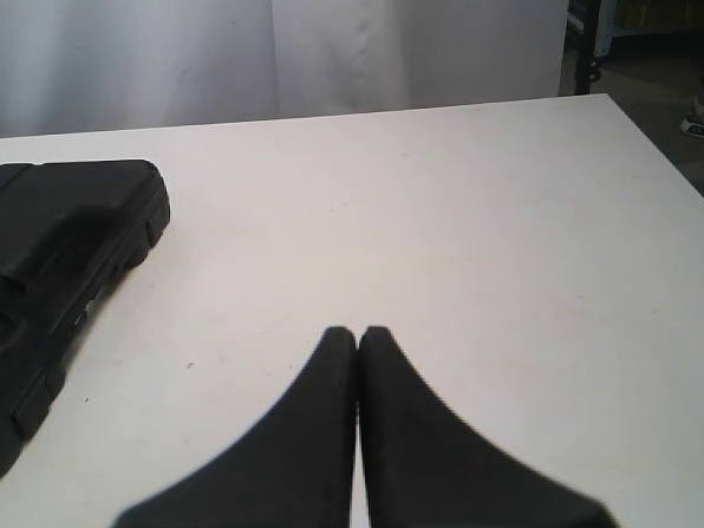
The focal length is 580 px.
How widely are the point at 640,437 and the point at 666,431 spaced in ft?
0.048

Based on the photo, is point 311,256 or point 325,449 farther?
point 311,256

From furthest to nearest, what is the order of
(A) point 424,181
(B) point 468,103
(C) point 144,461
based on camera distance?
(B) point 468,103
(A) point 424,181
(C) point 144,461

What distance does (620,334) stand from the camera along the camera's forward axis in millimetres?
363

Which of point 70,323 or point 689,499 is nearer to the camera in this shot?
point 689,499

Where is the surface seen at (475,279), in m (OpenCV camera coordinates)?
(0.088, 0.011, 0.415)

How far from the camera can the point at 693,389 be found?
1.075 feet

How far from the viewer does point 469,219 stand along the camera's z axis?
0.476 metres

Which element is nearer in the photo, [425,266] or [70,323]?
[70,323]

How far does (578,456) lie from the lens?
0.983ft

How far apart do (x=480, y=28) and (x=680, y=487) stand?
0.631 meters

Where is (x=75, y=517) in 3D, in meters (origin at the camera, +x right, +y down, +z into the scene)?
(-0.136, 0.124, 0.292)

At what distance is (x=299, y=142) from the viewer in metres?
0.613

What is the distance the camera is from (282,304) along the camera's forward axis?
40.7 centimetres

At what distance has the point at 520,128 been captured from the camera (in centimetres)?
60.4

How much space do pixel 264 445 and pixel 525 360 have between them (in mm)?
303

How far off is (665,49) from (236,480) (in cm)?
299.3

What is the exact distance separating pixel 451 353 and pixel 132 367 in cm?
19.9

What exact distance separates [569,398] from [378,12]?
563 mm

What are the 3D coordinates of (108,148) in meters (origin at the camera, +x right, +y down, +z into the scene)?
(-0.266, -0.126, 0.632)

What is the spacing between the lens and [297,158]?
0.584 meters

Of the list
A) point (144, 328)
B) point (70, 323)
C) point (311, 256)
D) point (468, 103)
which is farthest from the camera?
point (468, 103)

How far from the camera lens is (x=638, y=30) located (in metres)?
2.451
